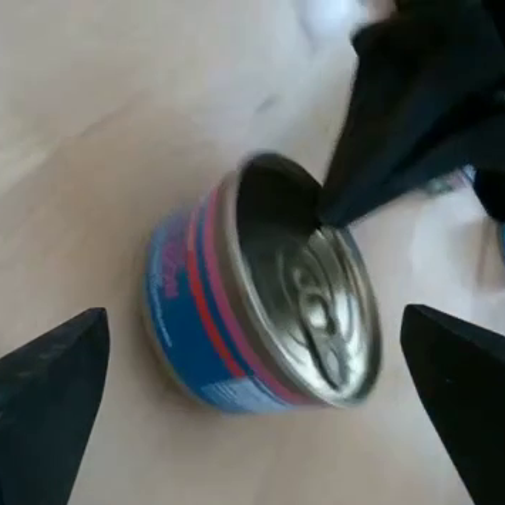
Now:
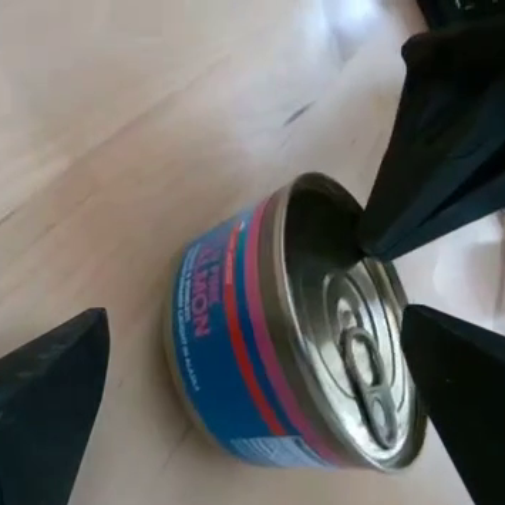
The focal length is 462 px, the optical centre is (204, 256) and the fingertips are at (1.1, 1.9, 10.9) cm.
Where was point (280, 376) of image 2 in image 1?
[239, 333]
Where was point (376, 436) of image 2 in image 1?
[329, 380]
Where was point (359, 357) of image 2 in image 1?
[313, 313]
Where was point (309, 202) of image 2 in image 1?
[268, 180]
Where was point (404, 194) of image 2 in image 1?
[351, 167]
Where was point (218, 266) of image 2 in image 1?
[182, 241]
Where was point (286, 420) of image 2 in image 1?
[247, 365]
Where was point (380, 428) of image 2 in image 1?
[334, 374]
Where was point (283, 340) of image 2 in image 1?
[239, 304]
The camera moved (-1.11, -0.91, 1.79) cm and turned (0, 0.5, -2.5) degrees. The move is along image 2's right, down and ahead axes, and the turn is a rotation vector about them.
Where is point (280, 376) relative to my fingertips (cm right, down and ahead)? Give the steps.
Match in image 1: (239, 333)
Lens distortion: small
Corrected for the turn = (239, 333) rotated by (0, -0.5, 2.5) degrees = (232, 334)
Shift in x = 232 - 280 = -48 px
Pixels from centre = 232 - 204 = 28 px
Depth = (focal length * move right - pixels from centre * move ahead) / shift = (462 * (-1.11) - 28 * 1.79) / (-48) = (-512.82 - 50.12) / (-48) = -562.94 / (-48) = 11.7 cm
Right of the camera = (x - centre x) * depth / focal length = (280 - 204) * 11.7 / 462 = 1.9 cm
Down from the camera = (y - centre y) * depth / focal length = (376 - 256) * 11.7 / 462 = 3.0 cm
Offset = (right, down, depth) - fingertips = (1.9, 3.0, 11.7) - (1.1, 1.9, 10.9) = (0.8, 1.1, 0.8) cm
Between the fingers? maybe
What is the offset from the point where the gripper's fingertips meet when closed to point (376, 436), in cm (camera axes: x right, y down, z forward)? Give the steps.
Match in image 1: (329, 380)
Lens distortion: small
Corrected for the turn = (329, 380) rotated by (0, -0.5, 2.5) degrees = (319, 385)
Shift in x = 319 - 376 = -57 px
Pixels from centre = 319 - 204 = 115 px
Depth = (focal length * move right - pixels from centre * move ahead) / shift = (462 * (-1.11) - 115 * 1.79) / (-57) = (-512.82 - 205.85) / (-57) = -718.67 / (-57) = 12.6 cm
Right of the camera = (x - centre x) * depth / focal length = (376 - 204) * 12.6 / 462 = 4.7 cm
Down from the camera = (y - centre y) * depth / focal length = (436 - 256) * 12.6 / 462 = 4.9 cm
Offset = (right, down, depth) - fingertips = (4.7, 4.9, 12.6) - (1.1, 1.9, 10.9) = (3.6, 3.0, 1.7) cm
Between the fingers? no
